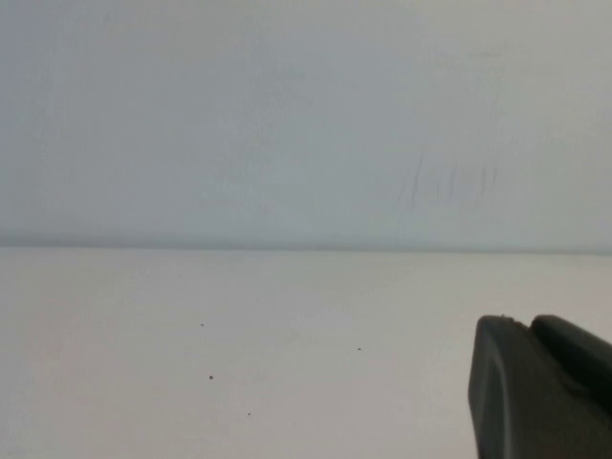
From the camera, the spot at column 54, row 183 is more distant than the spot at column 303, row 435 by 0.290 meters.
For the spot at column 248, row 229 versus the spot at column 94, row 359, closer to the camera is the spot at column 94, row 359.
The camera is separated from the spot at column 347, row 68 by 0.651 meters.
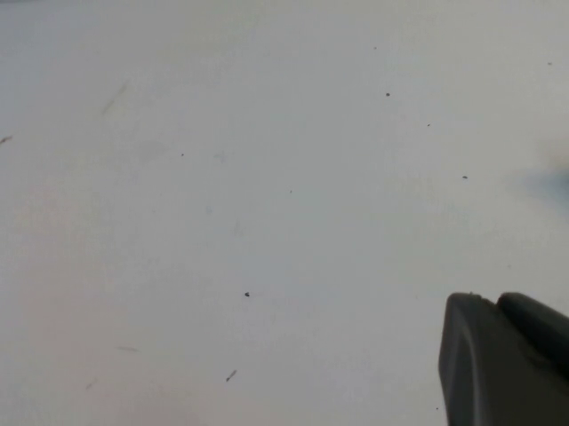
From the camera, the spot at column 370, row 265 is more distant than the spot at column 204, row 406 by 0.046 meters.
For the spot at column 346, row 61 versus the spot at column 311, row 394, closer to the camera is the spot at column 311, row 394.
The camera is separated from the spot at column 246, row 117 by 0.411 meters.
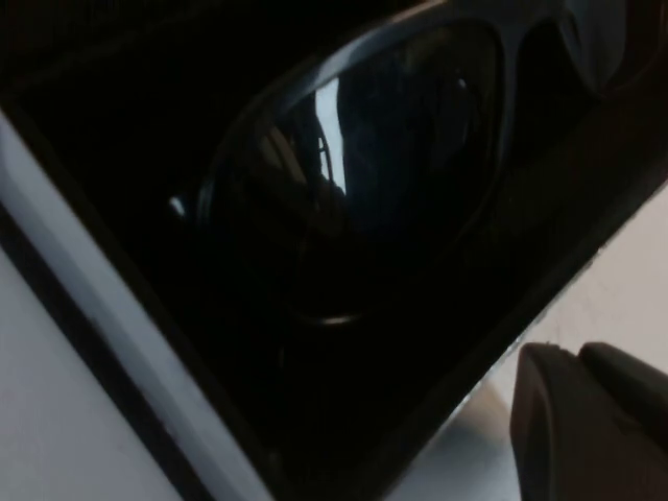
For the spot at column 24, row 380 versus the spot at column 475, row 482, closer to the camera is the spot at column 24, row 380.
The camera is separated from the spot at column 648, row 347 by 0.136 meters.
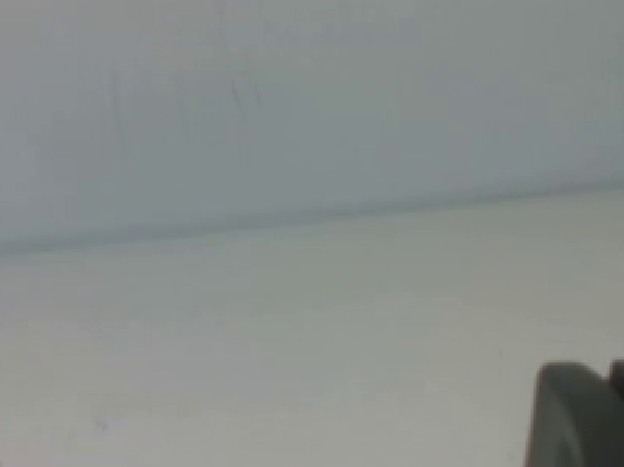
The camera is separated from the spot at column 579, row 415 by 0.102 meters.
